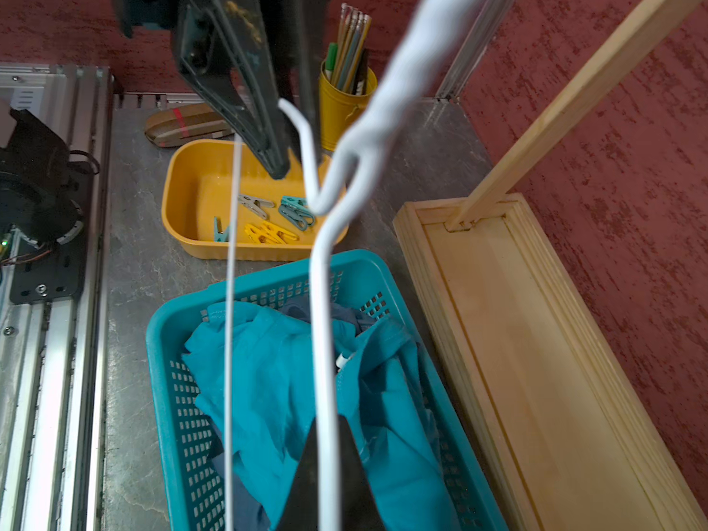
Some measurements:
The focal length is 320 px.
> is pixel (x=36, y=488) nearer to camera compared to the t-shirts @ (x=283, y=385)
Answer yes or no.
No.
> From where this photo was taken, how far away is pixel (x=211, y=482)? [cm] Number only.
29.4
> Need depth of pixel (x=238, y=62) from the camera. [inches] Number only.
5.2
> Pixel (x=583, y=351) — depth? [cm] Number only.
52.4
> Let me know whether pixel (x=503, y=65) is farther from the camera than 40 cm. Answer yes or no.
Yes.
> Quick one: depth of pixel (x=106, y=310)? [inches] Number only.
14.8
